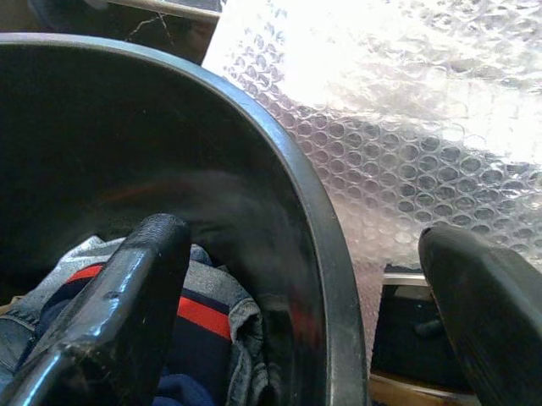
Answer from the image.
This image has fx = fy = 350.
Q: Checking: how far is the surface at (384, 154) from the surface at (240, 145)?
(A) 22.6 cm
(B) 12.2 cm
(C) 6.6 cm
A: (C) 6.6 cm
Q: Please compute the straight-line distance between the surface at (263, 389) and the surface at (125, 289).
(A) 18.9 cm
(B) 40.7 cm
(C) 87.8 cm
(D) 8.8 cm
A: (A) 18.9 cm
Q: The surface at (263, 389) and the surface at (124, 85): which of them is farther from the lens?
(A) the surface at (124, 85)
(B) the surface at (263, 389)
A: (B) the surface at (263, 389)
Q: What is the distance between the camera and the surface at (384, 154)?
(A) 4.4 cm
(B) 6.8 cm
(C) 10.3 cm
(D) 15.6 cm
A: (D) 15.6 cm
